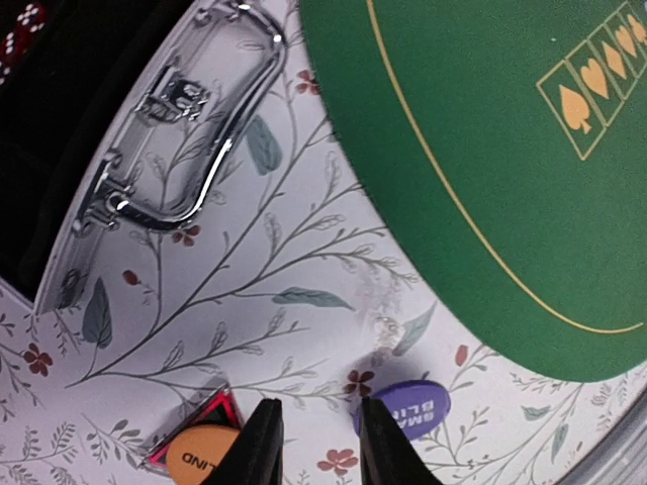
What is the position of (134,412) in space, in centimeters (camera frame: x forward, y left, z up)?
(13.5, 9.0, -8.5)

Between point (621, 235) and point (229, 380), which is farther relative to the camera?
point (621, 235)

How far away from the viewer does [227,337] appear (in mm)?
142

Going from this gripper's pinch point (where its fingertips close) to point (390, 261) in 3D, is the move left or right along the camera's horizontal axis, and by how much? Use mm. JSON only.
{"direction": "right", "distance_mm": 31}

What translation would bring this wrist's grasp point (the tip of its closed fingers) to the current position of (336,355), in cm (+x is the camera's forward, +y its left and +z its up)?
(5.5, -0.7, -0.1)

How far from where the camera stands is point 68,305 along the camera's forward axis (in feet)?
0.40

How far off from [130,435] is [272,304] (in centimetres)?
10.3

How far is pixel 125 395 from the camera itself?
0.14m

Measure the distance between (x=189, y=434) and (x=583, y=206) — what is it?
0.24 m

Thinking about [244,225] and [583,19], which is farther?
[583,19]

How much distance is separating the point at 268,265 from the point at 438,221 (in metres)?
0.08

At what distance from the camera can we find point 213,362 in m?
0.14

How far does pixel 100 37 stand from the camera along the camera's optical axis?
119mm

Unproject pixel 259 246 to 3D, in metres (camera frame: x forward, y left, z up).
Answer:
(0.144, 0.026, -0.003)

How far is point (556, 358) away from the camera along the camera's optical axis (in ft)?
0.54

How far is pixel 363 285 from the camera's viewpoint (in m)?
0.15

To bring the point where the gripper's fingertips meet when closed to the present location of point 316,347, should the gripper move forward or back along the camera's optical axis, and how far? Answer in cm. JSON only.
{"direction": "forward", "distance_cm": 5.3}

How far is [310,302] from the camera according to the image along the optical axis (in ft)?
0.48

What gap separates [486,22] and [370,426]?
0.685 ft

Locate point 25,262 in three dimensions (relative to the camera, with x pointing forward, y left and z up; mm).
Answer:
(96, 110, -9)

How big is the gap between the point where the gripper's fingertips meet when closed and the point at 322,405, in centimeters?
6.0

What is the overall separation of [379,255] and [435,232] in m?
0.03

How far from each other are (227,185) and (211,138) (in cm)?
2.2

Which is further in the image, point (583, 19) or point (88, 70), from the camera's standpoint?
point (583, 19)

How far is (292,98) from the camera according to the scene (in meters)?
0.14
